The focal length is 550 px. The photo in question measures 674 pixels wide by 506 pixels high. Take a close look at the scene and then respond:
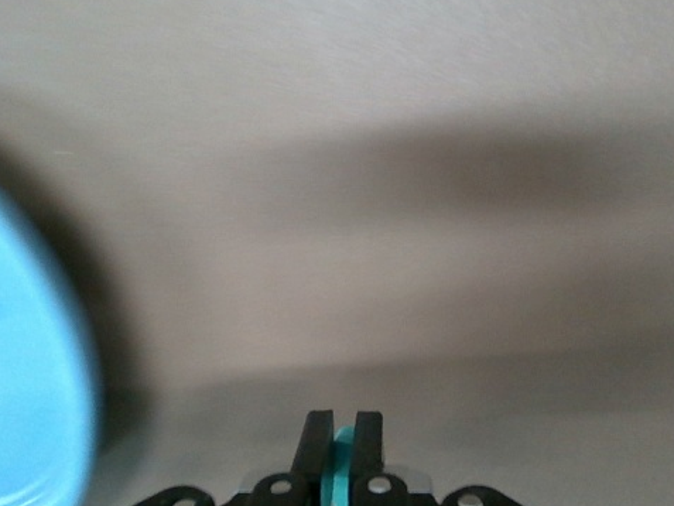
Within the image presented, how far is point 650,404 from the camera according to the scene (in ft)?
0.566

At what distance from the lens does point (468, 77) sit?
154 mm

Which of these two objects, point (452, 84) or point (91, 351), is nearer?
point (452, 84)

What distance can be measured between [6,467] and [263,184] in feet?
0.514

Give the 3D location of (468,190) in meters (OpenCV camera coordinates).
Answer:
(0.040, -0.019, 0.164)

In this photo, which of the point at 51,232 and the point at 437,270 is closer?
the point at 437,270

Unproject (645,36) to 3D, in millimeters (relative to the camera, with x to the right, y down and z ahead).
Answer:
(84, -59, 141)

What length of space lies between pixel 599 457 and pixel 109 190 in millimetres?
189

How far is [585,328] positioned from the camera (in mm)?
169

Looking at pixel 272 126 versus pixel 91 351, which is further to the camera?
pixel 91 351

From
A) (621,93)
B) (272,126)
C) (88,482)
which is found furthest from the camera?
(88,482)

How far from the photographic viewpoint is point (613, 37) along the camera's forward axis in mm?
143

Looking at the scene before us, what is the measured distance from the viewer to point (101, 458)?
0.225 metres

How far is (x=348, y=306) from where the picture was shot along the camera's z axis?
0.603 feet

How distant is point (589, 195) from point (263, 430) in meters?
0.140

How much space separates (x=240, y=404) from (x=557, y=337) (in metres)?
0.114

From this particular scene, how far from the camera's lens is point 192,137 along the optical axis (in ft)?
0.581

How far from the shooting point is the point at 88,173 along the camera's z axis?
0.616 feet

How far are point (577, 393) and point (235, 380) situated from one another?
4.66 inches

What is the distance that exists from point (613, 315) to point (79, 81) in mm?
185

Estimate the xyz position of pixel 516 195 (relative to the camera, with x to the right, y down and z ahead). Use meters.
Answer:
(0.054, -0.017, 0.162)

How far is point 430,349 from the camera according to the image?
18.2cm

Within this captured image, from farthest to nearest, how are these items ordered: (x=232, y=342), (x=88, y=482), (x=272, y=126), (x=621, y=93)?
(x=88, y=482) → (x=232, y=342) → (x=272, y=126) → (x=621, y=93)
